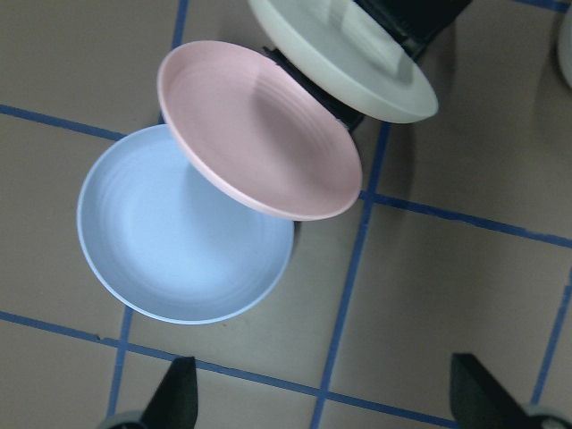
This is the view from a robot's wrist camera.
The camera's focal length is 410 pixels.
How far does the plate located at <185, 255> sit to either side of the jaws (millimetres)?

122 mm left

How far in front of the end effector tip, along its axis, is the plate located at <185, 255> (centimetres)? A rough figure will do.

Approximately 27 cm

